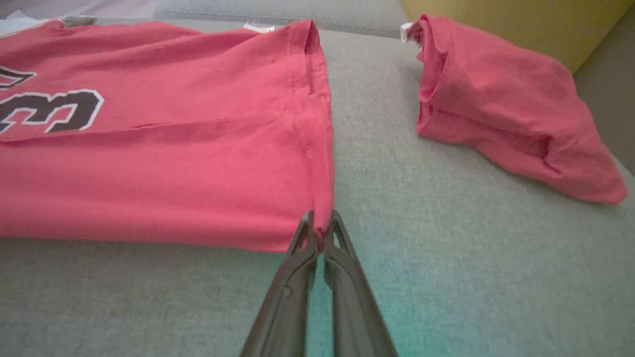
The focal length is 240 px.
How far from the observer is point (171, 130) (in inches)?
5.49

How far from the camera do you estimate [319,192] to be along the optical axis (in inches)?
4.61

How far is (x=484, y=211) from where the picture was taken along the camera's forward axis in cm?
14.6

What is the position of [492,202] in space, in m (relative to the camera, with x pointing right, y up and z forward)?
(0.109, -0.003, 0.151)

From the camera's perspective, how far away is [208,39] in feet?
0.660

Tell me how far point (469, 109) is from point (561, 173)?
7.2 centimetres

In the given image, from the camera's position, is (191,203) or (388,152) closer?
(191,203)

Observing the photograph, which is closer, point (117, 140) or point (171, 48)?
point (117, 140)

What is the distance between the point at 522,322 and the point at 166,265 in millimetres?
167

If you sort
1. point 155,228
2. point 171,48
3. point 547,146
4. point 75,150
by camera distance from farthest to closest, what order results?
point 171,48, point 547,146, point 75,150, point 155,228

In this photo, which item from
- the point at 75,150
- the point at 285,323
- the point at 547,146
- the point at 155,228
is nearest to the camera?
the point at 285,323

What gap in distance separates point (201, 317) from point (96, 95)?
0.164m

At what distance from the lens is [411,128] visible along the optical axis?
18.4cm

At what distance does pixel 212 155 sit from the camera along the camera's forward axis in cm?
13.5

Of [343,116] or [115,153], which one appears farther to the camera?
[343,116]

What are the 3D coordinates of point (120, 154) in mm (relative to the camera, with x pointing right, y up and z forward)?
(-107, 24, 130)

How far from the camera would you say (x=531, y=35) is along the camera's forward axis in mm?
405

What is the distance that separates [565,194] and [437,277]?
0.126 metres

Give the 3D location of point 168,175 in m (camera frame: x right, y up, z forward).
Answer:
(-0.076, 0.012, 0.124)

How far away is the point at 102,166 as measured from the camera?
123 mm

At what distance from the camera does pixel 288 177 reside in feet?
0.418

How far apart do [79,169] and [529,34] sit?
62.7 centimetres

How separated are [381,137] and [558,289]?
0.132 meters
